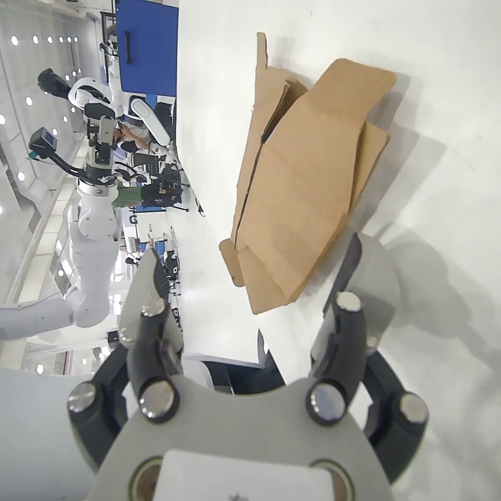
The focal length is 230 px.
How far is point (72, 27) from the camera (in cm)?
452.1
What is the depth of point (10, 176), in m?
4.527
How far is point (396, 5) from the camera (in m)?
0.096
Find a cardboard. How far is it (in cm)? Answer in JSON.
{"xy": [313, 151], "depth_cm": 11.9}
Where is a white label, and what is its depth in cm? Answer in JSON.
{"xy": [191, 480], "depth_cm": 4.6}
